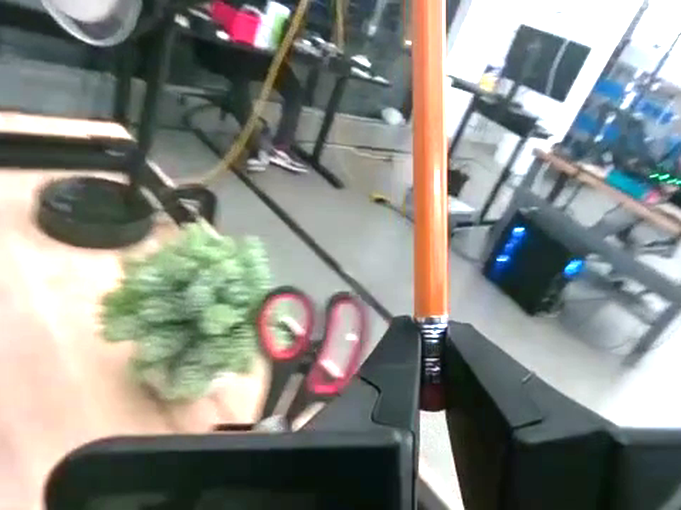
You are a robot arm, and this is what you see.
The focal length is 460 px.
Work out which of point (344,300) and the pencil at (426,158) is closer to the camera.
the pencil at (426,158)

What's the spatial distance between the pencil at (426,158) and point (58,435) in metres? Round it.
0.4 metres

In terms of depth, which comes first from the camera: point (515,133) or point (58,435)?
point (58,435)

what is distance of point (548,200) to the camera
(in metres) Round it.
3.0 metres

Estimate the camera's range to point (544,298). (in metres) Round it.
2.5 metres

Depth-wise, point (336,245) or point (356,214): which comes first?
point (336,245)

